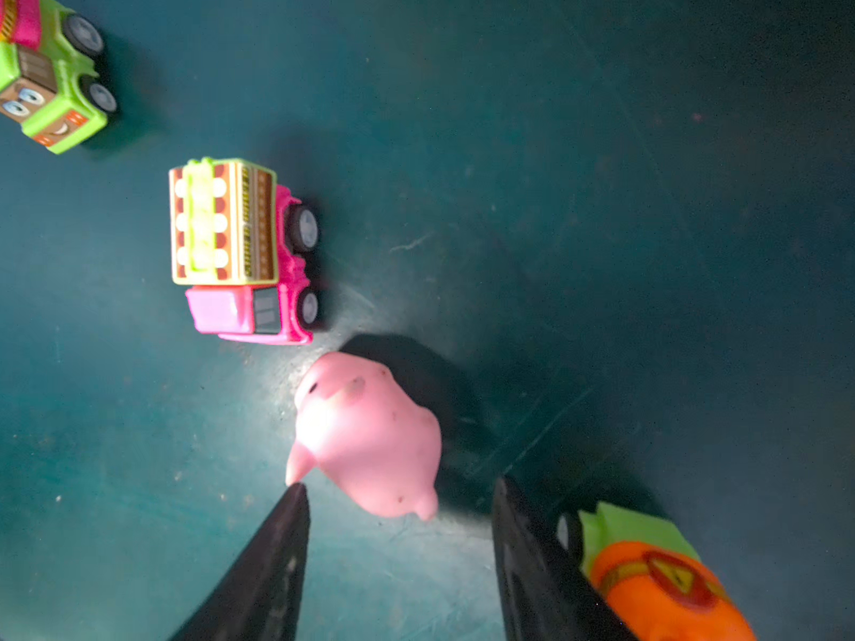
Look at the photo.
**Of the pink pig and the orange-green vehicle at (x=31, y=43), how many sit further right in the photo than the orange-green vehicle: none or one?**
One.

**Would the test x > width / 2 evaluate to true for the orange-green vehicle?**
No.

